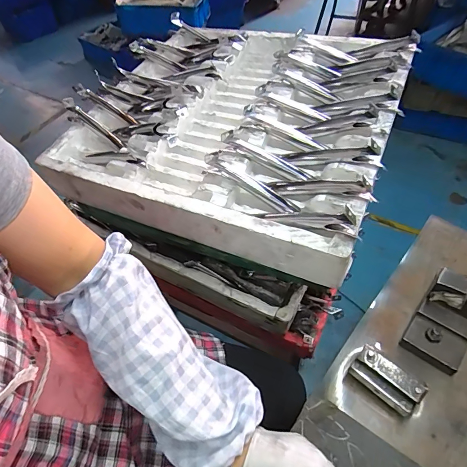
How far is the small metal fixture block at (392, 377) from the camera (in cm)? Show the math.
Endpoints: (356, 355), (419, 404)
Physical span ≈ 9.1 cm
Apparent span = √((419 - 356)² + (404 - 355)²) = 80 px
Focal length ≈ 350 px
Depth = focal length · physical span / apparent span = 350 · 9.1 / 80 = 39.8 cm
